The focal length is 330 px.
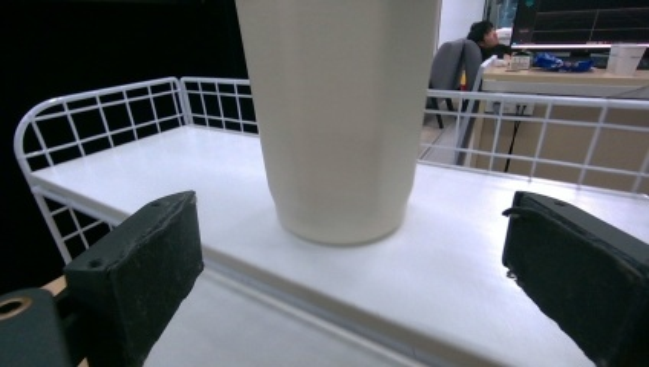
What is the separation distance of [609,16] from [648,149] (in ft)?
3.216

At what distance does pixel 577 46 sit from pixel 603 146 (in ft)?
2.870

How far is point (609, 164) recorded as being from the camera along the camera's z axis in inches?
52.49

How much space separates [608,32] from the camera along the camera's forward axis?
179.4 cm

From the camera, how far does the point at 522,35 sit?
1971mm

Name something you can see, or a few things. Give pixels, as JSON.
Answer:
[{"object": "wire rack", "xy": [92, 115]}, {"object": "cream cup", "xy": [342, 115]}]

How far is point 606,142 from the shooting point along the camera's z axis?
4.338ft

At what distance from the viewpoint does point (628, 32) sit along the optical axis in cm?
176.4

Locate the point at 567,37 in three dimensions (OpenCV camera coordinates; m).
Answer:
(1.383, -0.830, 1.877)

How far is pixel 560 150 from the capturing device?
55.41 inches

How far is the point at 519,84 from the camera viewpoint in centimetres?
138.0

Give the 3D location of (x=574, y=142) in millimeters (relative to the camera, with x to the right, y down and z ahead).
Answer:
(1043, -167, 1373)

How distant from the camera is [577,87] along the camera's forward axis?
129.7 cm
